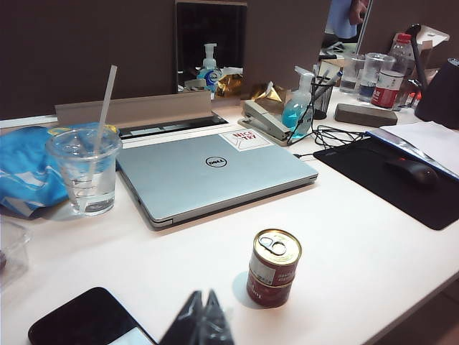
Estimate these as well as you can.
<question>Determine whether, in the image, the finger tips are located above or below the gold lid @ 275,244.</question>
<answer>below</answer>
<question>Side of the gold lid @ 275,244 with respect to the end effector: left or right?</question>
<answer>right</answer>
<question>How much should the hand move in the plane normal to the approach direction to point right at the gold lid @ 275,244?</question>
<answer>51 mm right, 168 mm down</answer>
